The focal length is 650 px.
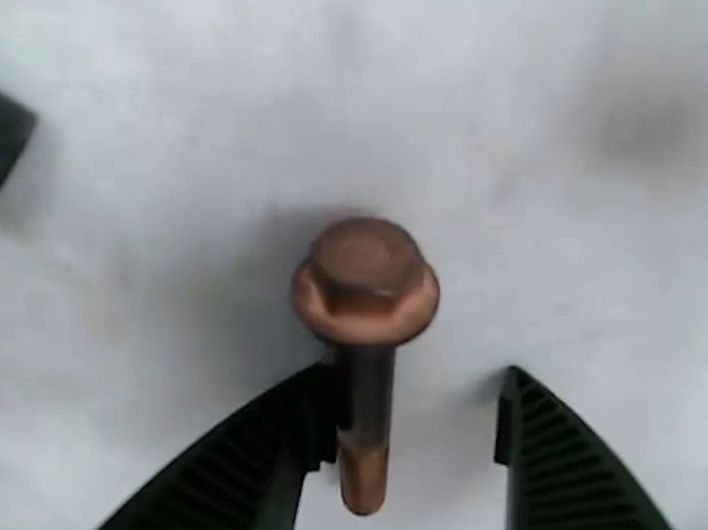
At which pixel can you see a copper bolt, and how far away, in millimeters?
(366, 290), 91 millimeters

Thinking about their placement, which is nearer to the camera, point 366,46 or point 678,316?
point 366,46

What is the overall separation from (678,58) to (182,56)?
75mm

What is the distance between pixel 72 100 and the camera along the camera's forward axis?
103 millimetres

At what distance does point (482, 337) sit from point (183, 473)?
0.068 m

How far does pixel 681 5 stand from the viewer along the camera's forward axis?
0.096 meters

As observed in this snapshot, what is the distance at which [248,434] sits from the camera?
0.350ft

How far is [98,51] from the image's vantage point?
9.9 cm

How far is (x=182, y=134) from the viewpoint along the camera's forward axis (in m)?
0.107

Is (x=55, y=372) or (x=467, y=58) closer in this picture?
(x=467, y=58)

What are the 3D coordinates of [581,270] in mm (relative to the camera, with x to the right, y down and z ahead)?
(44, 1, 126)

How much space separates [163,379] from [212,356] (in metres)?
0.014

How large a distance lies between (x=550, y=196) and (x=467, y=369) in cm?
4.6

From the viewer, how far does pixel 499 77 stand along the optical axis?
0.102 meters

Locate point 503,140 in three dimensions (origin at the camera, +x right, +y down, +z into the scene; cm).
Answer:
(2.5, -2.1, 10.9)

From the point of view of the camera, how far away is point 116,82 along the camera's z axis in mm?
101

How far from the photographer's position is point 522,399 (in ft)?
0.399

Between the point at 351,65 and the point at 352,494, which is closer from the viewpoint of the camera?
the point at 351,65
